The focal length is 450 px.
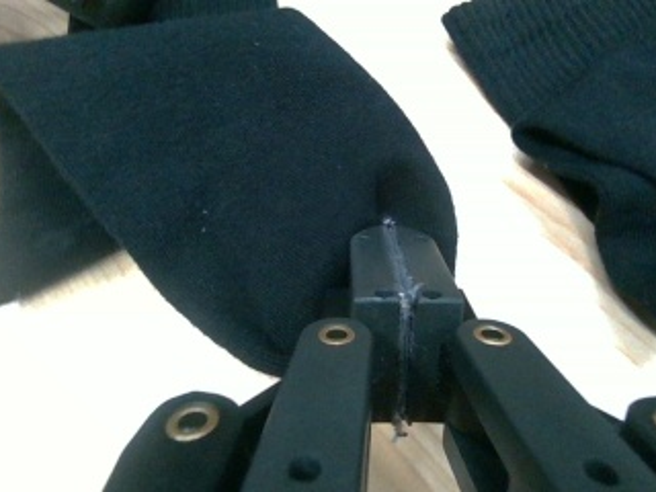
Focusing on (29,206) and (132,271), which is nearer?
(29,206)

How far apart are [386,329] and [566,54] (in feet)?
0.363

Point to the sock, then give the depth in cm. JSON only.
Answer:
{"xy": [208, 175], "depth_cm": 9.3}

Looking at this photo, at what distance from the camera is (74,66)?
0.285 ft

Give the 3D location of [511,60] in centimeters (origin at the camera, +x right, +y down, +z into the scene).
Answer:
(5.6, -5.6, 13.2)

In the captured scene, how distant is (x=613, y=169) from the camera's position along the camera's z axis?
0.329 feet

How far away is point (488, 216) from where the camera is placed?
0.391 ft

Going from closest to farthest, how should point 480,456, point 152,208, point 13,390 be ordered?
point 480,456 → point 152,208 → point 13,390

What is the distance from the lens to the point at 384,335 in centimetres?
7.5

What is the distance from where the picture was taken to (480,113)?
0.134 m

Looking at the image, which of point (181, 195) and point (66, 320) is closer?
point (181, 195)

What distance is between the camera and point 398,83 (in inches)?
5.56

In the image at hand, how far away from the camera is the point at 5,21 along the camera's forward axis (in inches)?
6.66

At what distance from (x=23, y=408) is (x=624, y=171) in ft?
0.498

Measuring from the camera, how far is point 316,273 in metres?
0.090

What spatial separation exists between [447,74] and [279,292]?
3.75 inches

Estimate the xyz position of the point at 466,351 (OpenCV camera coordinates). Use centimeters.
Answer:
(2.1, 1.6, 6.5)

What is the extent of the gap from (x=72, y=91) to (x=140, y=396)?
69 millimetres
